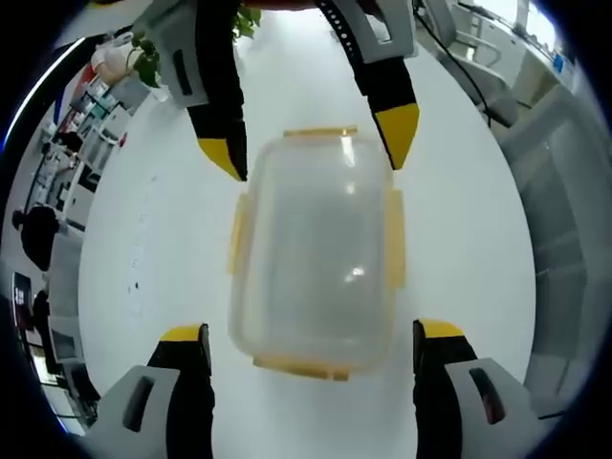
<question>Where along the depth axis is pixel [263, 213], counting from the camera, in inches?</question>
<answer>8.7 in</answer>
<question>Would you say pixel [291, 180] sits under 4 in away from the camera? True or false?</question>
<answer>False</answer>
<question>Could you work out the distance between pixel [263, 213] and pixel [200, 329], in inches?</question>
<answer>6.1 in</answer>
